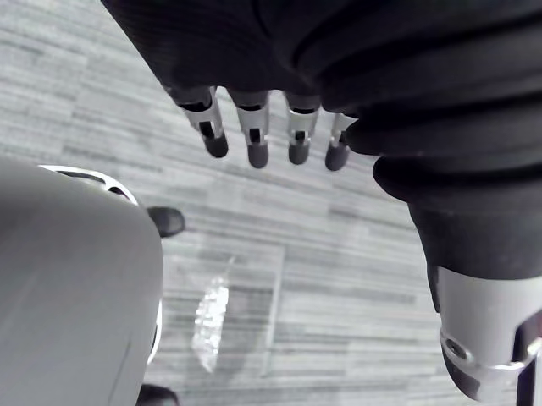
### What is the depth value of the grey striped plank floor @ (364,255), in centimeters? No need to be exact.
74 centimeters

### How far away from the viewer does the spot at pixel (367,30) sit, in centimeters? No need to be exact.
5 centimeters

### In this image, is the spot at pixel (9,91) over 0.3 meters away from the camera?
Yes

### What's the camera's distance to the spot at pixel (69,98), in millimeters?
522 millimeters

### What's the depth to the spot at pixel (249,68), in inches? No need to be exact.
3 inches

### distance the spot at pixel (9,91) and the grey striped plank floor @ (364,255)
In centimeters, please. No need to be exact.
88 centimeters

